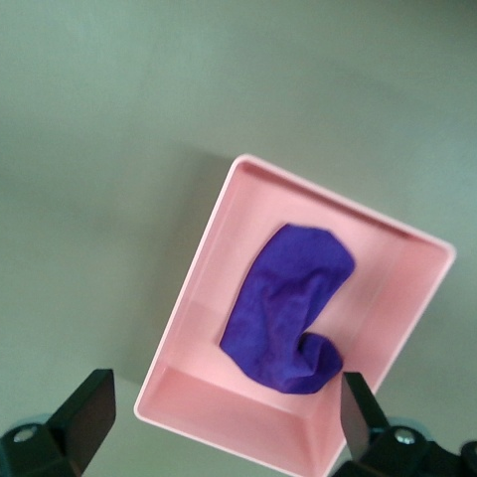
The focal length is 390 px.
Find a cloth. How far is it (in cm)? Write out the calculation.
Pixel: (302, 265)
Opposite edges: (269, 386), (325, 231)
Size in pixels = sqrt((325 - 269)**2 + (386 - 231)**2) = 165 px
Real size ~ 21.9 cm
Distance from the camera = focal length * real size / size in pixels = 390 * 21.9 / 165 = 51.8 cm
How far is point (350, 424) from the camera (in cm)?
13.3
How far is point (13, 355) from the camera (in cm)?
53.2
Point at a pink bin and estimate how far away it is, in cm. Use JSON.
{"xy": [197, 395], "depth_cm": 50.9}
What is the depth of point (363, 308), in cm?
50.7
